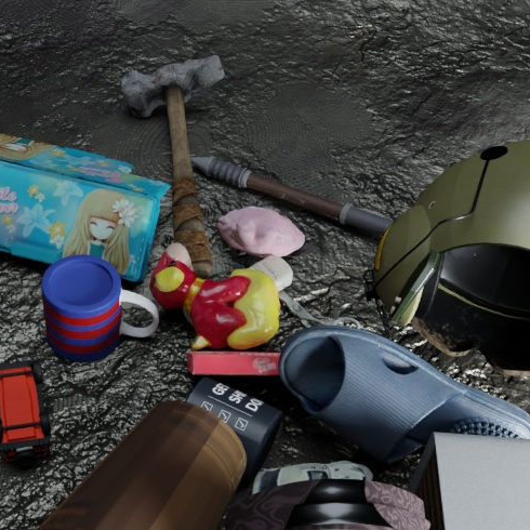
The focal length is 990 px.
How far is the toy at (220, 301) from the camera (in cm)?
98.8
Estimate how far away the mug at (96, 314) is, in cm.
97.3
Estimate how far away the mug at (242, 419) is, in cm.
92.0
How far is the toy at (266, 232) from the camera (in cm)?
106.4
